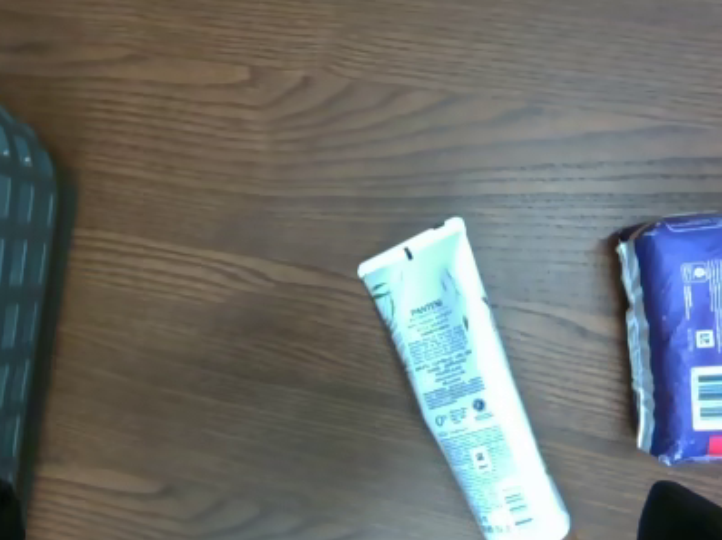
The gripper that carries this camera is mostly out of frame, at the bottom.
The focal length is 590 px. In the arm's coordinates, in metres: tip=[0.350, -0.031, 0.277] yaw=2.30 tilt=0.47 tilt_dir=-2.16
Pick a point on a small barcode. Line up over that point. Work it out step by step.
Small barcode: pixel (712, 395)
Spot straight below the gripper: (373, 357)
Error right in the picture: about 0.175 m
Error up in the picture: about -0.011 m
Picture right, in the arm's axes = (cos(yaw), sin(yaw)) = (cos(2.30), sin(2.30)) = (-0.666, 0.746)
Picture up, in the arm's axes = (-sin(yaw), cos(yaw)) = (-0.746, -0.666)
Move = error right * picture right + error up * picture up = 0.175 * (-0.666, 0.746) + (-0.011) * (-0.746, -0.666) = (-0.108, 0.138) m
New position = tip + move = (0.350, -0.031) + (-0.108, 0.138) = (0.242, 0.107) m
Distance to move = sqrt((-0.108)^2 + 0.138^2) = 0.175 m
Lined up before moving (within 0.02 m)? 0.175 >= 0.02, so no
